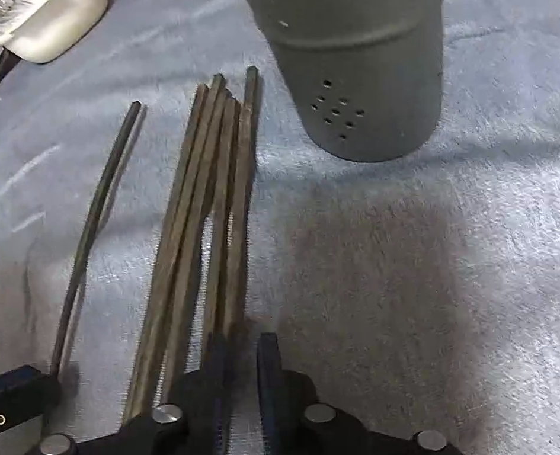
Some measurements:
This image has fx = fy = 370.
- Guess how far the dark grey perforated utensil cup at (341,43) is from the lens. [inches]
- 4.2 in.
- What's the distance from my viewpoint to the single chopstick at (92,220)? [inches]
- 7.9 in.
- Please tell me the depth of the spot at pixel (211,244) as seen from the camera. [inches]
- 6.5 in.
